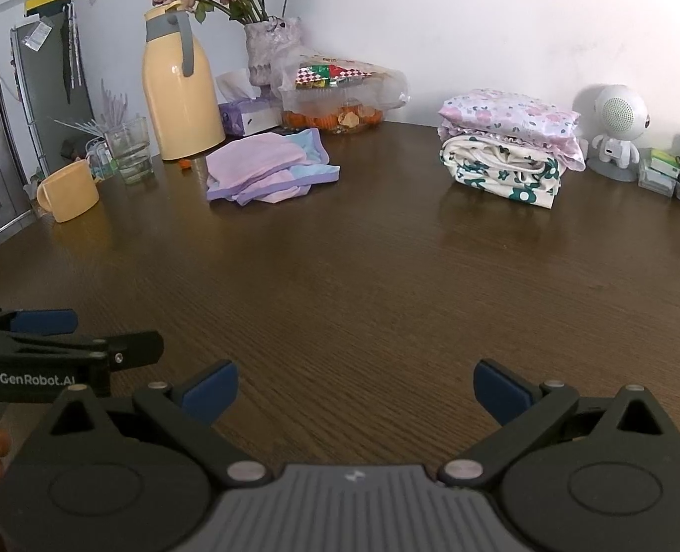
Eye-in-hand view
Work out how much farther the spot at x=642, y=279 lies from the camera than the spot at x=364, y=414 does.
[A] 1.5 cm
[B] 2.7 cm
[C] 8.3 cm
[D] 4.7 cm
-> [D]
At what distance from the camera does the spot at x=91, y=130 appear?
[A] 91.0 cm
[B] 186.9 cm
[C] 44.3 cm
[D] 383.9 cm
-> [B]
How far does the small white robot figurine at pixel x=619, y=130 lie from the point of view of this shot?
[A] 80.2 cm
[B] 25.6 cm
[C] 54.8 cm
[D] 37.4 cm
-> [D]
